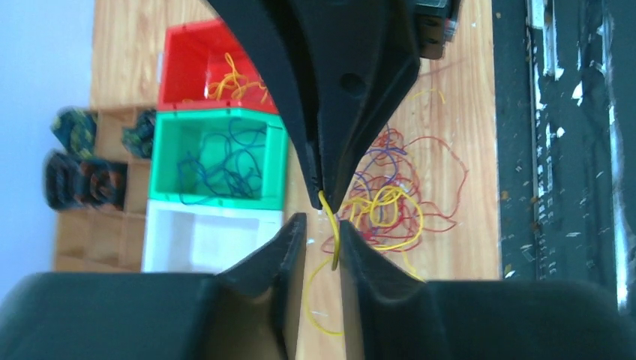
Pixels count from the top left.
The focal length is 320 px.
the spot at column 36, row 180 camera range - 54.6 cm.
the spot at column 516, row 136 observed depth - 35.1 cm.
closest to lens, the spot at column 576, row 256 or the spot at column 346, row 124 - The spot at column 346, row 124.
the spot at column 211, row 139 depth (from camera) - 49.8 cm.
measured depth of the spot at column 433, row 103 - 38.4 cm.
